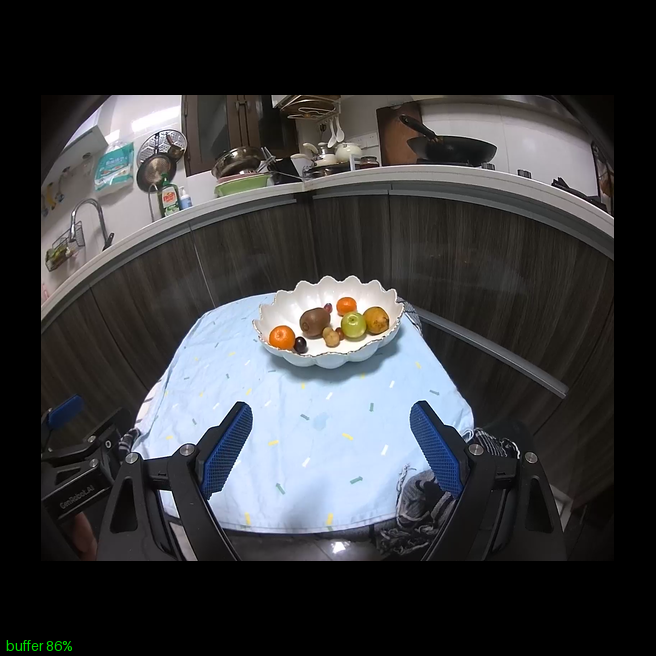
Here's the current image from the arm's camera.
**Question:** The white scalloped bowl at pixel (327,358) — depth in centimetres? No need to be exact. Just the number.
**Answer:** 31

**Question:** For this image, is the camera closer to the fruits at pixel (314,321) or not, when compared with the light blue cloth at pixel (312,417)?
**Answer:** No

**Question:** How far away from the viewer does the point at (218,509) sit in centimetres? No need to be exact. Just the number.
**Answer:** 19

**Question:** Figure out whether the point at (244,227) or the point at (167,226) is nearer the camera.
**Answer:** point at (167,226)

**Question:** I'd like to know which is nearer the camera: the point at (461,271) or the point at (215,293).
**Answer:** point at (461,271)

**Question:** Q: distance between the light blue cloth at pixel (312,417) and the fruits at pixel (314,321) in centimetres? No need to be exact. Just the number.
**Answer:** 19

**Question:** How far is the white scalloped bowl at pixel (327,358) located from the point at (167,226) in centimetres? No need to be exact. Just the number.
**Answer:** 62

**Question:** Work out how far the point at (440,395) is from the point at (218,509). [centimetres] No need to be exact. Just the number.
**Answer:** 34

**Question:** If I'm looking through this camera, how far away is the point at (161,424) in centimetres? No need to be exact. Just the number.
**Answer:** 29

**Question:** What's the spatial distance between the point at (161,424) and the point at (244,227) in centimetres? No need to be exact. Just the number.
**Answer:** 64

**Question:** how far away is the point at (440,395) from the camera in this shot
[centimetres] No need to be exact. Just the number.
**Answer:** 29

